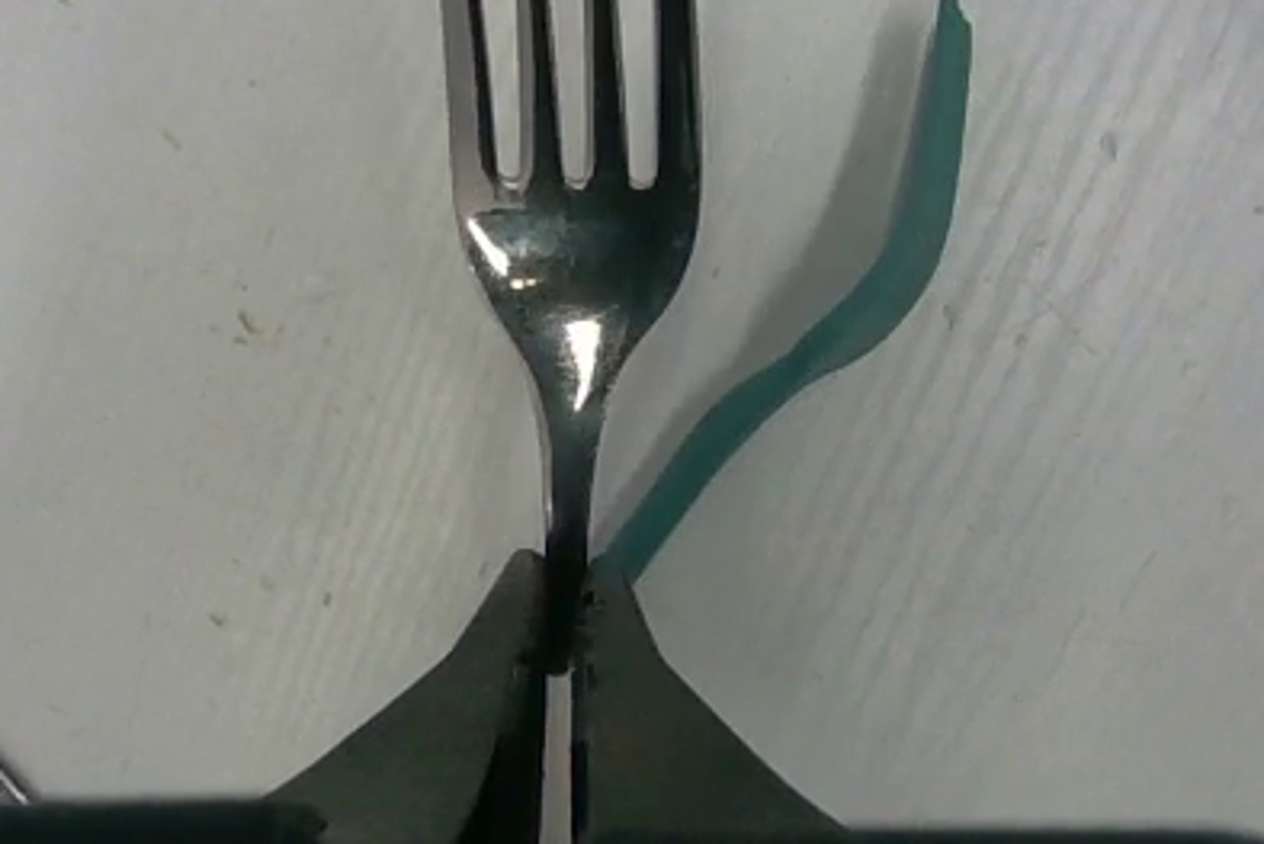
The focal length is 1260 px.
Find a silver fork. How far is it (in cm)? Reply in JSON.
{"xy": [582, 258], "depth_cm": 14.8}
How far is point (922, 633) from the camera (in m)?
0.177
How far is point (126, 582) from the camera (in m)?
0.182
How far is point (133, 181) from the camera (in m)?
0.171
